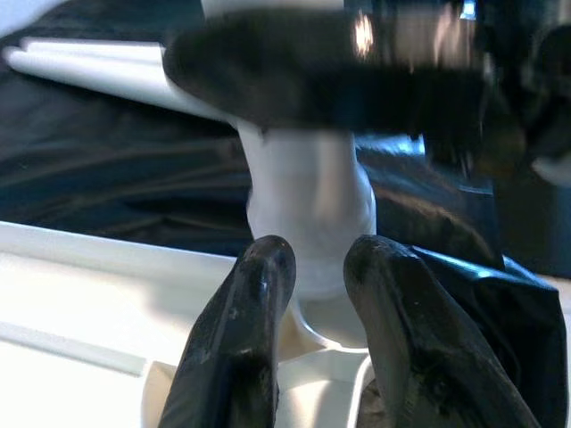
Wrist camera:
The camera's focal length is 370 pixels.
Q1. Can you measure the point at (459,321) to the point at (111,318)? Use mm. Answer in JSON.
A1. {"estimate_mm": 154}

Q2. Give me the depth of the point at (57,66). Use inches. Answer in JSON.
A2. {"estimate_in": 13.6}

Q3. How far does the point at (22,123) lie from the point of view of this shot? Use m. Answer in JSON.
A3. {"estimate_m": 0.327}

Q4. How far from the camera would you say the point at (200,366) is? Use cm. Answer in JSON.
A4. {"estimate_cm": 6.0}

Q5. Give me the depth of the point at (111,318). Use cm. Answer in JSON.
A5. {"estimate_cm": 16.6}

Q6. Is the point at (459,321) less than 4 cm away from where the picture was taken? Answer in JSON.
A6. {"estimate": false}

